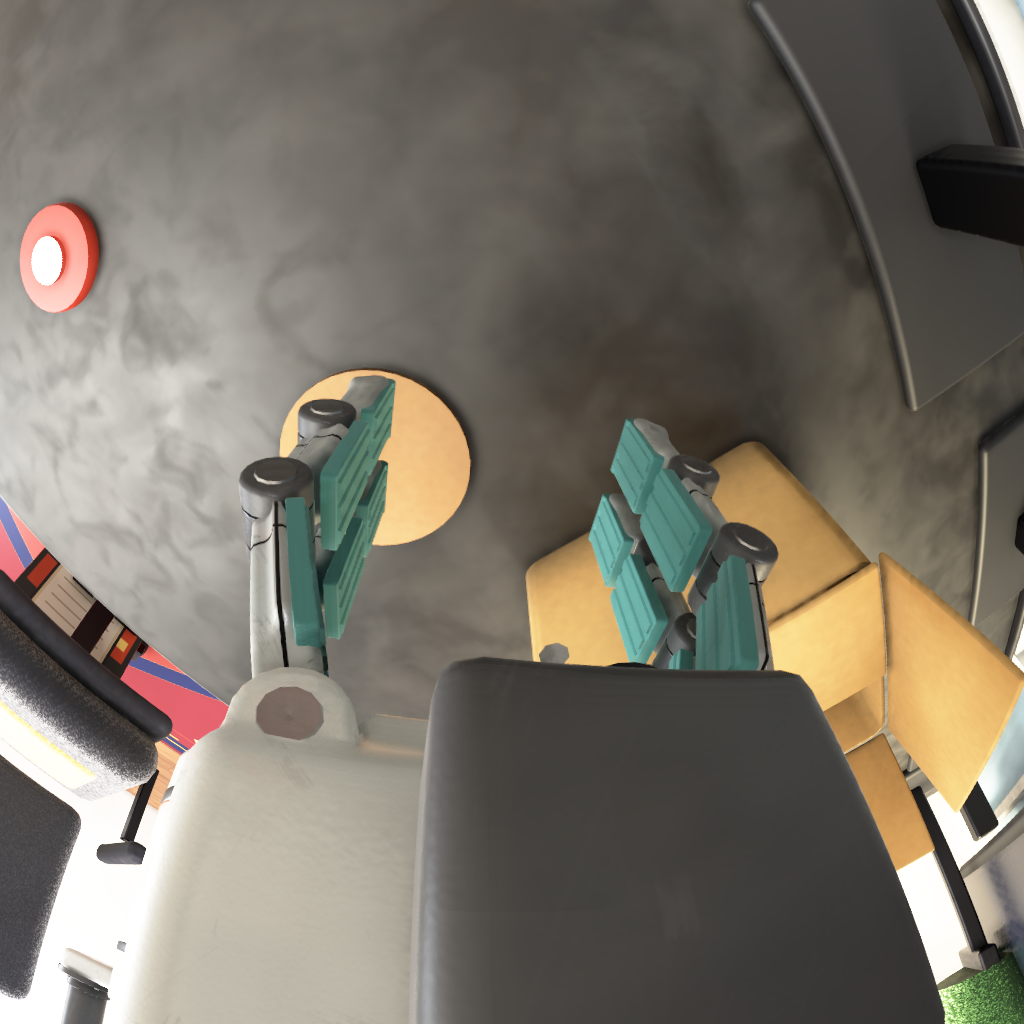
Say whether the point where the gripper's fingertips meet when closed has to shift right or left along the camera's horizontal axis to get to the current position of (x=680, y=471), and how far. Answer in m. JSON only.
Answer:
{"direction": "right", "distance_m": 0.047}

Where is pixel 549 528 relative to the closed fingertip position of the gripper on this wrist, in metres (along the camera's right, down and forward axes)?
(0.022, 0.014, 0.103)

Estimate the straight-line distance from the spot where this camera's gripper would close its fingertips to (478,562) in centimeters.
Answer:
11.8

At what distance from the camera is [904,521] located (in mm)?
262

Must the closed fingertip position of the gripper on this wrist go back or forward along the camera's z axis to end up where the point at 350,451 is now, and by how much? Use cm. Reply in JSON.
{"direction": "back", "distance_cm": 4.6}

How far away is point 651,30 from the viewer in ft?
0.424

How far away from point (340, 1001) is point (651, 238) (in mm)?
224

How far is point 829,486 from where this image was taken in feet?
0.805

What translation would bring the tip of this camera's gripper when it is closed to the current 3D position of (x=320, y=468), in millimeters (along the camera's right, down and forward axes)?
(-38, -3, -46)

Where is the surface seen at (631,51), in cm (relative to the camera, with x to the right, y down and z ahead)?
(4.6, -17.6, 13.5)

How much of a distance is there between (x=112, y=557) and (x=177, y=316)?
0.561ft

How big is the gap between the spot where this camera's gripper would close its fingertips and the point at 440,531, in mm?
108

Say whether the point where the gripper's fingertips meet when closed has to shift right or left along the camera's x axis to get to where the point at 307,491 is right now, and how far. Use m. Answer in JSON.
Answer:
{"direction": "left", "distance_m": 0.035}

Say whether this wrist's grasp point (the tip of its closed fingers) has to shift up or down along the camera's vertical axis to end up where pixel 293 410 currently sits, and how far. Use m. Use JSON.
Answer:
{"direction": "up", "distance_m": 0.039}

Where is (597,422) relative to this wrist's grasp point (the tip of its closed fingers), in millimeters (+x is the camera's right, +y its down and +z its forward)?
(41, -34, 73)

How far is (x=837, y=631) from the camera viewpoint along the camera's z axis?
155mm

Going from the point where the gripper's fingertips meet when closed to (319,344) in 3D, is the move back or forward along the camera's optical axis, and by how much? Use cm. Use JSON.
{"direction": "forward", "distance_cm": 4.8}

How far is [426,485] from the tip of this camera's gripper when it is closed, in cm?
9.0

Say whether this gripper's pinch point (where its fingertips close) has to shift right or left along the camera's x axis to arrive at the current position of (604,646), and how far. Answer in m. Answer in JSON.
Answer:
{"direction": "right", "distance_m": 0.039}

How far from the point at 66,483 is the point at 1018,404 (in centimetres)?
61.0
